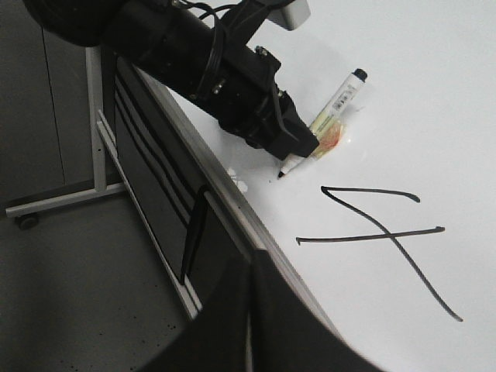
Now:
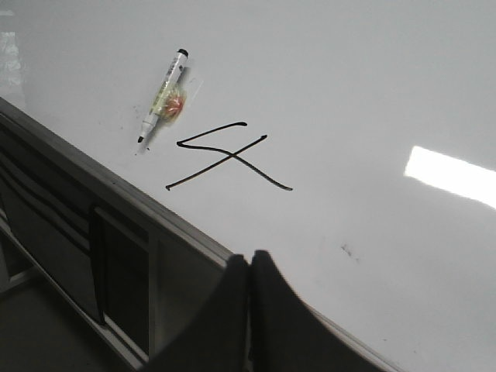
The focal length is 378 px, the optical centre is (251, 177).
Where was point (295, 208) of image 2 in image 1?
[459, 348]
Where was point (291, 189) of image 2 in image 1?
[461, 320]
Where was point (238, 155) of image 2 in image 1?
[397, 238]
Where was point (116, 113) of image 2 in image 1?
hidden
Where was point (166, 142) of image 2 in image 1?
[308, 180]
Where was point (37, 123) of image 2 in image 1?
[171, 97]
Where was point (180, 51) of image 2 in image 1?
[356, 73]
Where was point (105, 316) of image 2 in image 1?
[186, 278]
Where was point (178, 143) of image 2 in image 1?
[323, 189]
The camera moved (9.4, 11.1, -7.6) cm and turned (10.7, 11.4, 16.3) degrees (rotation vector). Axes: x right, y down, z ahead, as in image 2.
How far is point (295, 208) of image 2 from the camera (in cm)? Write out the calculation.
Match in image 1: (459, 348)
Lens distortion: small
Without the rotation = (459, 348) rotated by (-10.7, -11.4, -16.3) degrees = (431, 361)
Parallax in y = 361 - 208 = 153 px
Pixels from centre = 361 - 177 = 184 px
Depth = (focal length * move down - pixels from centre * move ahead) / parallax = (378 * 11.1 - 184 * (-7.6)) / 153 = (4195.8 - (-1398.4)) / 153 = 5594.2 / 153 = 36.6 cm
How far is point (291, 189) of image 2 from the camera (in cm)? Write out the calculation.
Match in image 1: (461, 320)
Lens distortion: small
Without the rotation = (461, 320) rotated by (-10.7, -11.4, -16.3) degrees = (423, 333)
Parallax in y = 333 - 189 = 144 px
Pixels from centre = 333 - 177 = 156 px
Depth = (focal length * move down - pixels from centre * move ahead) / parallax = (378 * 11.1 - 156 * (-7.6)) / 144 = (4195.8 - (-1185.6)) / 144 = 5381.4 / 144 = 37.4 cm
